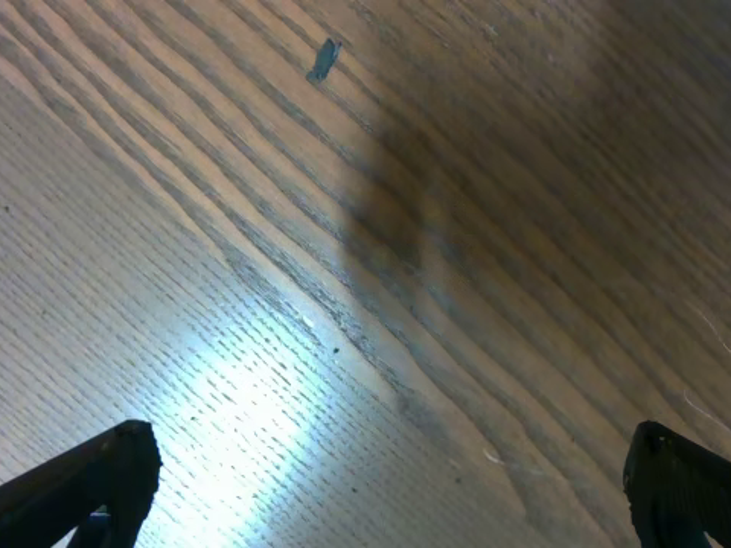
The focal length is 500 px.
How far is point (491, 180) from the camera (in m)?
0.17
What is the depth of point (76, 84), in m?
0.17
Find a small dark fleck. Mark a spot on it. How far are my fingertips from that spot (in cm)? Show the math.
Where the fingertips would meet: at (377, 450), depth ≈ 9.5 cm
Small dark fleck: at (326, 58), depth ≈ 16.4 cm
Forward = object depth - fingertip depth = 16.4 - 9.5 = 6.9 cm
Right of the fingertips ≈ -1.8 cm
Down from the fingertips ≈ -10.6 cm
Straight-line distance = sqrt(forward^2 + right^2 + down^2) = sqrt(6.9^2 + (-1.8)^2 + (-10.6)^2) = 12.8 cm
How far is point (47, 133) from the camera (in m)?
0.17
